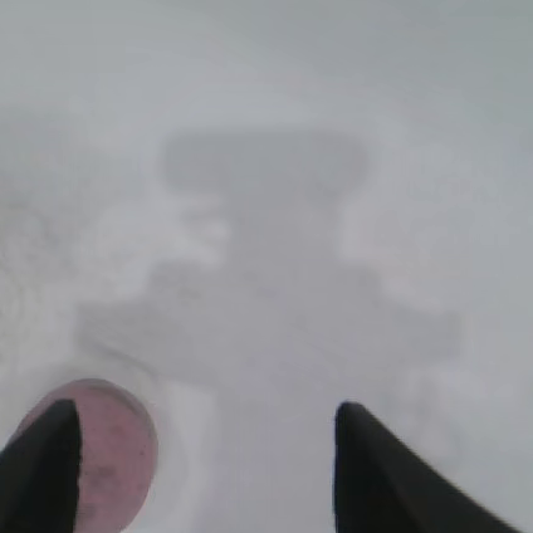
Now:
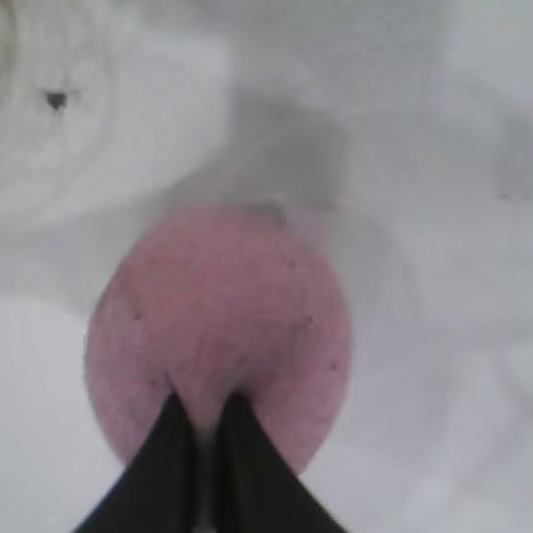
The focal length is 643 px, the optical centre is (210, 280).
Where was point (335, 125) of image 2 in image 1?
[130, 371]
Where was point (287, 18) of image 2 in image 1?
[103, 321]
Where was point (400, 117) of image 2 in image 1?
[162, 367]
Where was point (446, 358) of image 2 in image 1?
[207, 504]
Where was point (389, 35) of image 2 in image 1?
[151, 329]
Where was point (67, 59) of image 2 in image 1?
out of view
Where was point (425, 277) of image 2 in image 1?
[187, 453]
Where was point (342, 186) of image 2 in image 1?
[137, 403]
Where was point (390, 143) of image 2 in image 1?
[159, 380]
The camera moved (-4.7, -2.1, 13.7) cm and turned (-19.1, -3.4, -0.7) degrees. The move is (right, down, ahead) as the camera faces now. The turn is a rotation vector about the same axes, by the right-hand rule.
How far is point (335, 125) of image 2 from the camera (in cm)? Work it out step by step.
Same point in image 1: (130, 371)
Lens distortion: small
With the camera's turn undone = (130, 371) rotated by (19.1, 3.4, 0.7) degrees = (169, 154)
Disparity in x = 169 - 335 = -166 px
Pixels from centre = 169 - 210 = -41 px
Depth = (focal length * move right - pixels from centre * move ahead) / disparity = (643 * (-4.7) - (-41) * 13.7) / (-166) = (-3022.1 - (-561.7)) / (-166) = -2460.4 / (-166) = 14.8 cm
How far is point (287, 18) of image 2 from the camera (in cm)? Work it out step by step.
Same point in image 1: (103, 321)
Lens distortion: small
With the camera's turn undone = (103, 321) rotated by (19.1, 3.4, 0.7) degrees = (140, 102)
Disparity in x = 140 - 287 = -147 px
Pixels from centre = 140 - 210 = -70 px
Depth = (focal length * move right - pixels from centre * move ahead) / disparity = (643 * (-4.7) - (-70) * 13.7) / (-147) = (-3022.1 - (-959)) / (-147) = -2063.1 / (-147) = 14.0 cm
